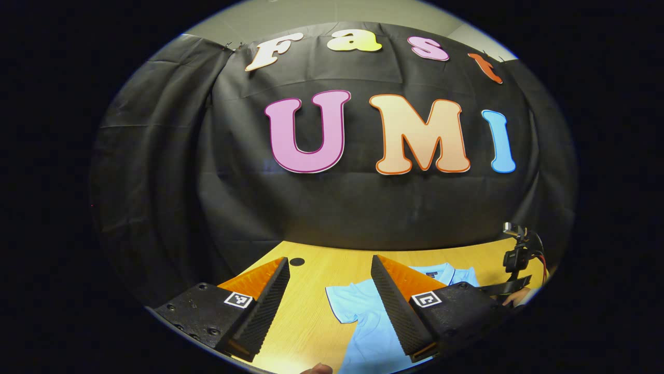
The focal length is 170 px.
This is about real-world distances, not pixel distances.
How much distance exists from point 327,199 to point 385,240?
257 millimetres

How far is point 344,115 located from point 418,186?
1.118ft

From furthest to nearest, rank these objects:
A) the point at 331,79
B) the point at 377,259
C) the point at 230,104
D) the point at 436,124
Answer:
the point at 230,104 → the point at 331,79 → the point at 436,124 → the point at 377,259

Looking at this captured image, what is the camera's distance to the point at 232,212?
60.9 cm

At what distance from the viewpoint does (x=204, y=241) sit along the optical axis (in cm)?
62.5

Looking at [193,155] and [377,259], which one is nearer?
[377,259]

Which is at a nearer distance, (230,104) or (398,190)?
(398,190)

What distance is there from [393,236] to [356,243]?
0.439ft

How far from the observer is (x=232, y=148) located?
581 millimetres

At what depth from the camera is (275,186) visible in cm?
56.3

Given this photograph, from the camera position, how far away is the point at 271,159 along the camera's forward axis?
547 millimetres

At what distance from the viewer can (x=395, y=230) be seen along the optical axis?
0.508 metres

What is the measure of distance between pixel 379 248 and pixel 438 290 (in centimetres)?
51.4

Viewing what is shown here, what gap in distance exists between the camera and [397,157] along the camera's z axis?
459 millimetres

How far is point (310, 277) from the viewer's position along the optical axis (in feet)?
1.331

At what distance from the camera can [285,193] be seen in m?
0.560

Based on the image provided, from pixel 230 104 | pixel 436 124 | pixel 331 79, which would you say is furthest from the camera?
pixel 230 104

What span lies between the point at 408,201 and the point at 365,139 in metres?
0.252

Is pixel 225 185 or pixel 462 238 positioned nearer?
pixel 462 238

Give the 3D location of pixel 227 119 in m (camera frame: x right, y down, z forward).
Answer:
(-0.471, -0.358, 0.582)

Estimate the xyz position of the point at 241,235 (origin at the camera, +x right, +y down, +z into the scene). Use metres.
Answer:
(-0.389, 0.226, 0.614)

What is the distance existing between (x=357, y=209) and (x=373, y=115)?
1.124ft

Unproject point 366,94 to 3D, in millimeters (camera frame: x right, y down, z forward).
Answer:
(115, -357, 458)
